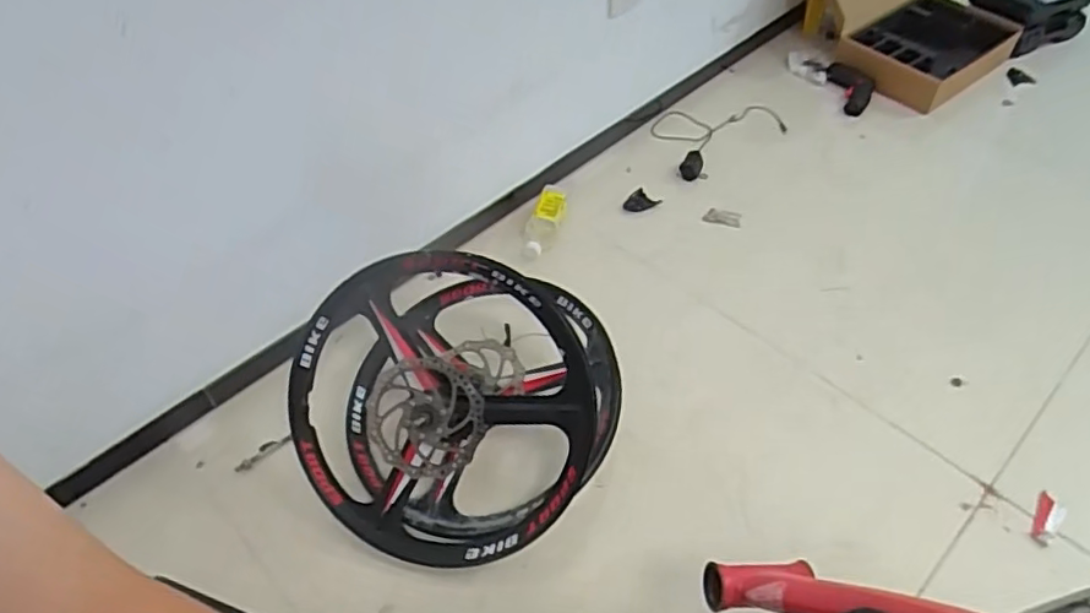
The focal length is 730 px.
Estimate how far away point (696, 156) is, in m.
1.59
